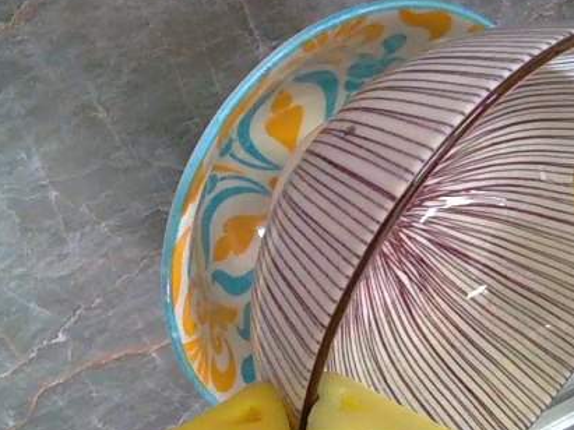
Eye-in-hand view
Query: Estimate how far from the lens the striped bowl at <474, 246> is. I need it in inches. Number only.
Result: 6.1
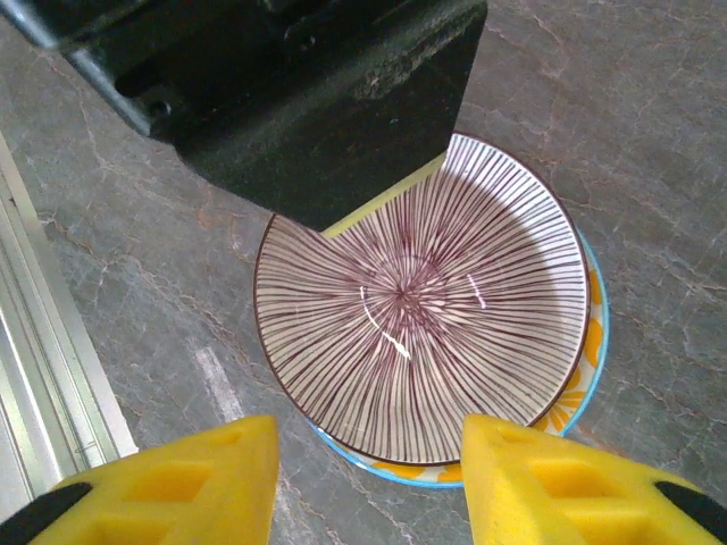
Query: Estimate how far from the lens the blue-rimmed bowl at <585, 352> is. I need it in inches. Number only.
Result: 6.0
